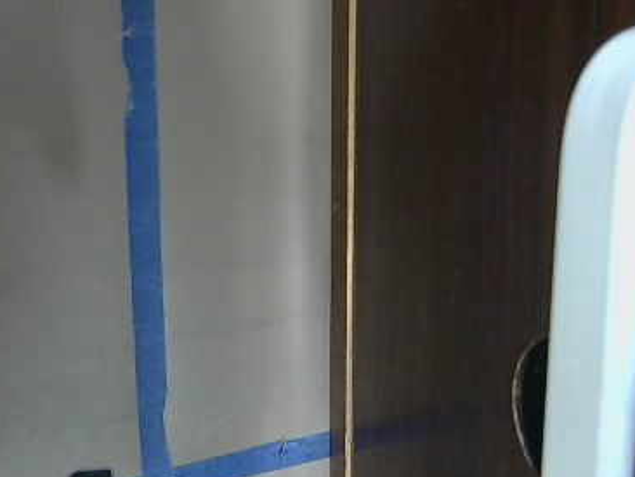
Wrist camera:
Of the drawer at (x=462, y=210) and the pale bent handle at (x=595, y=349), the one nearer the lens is the pale bent handle.
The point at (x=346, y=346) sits 27.6 cm from the camera.
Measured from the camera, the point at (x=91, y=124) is 23.6 cm away.
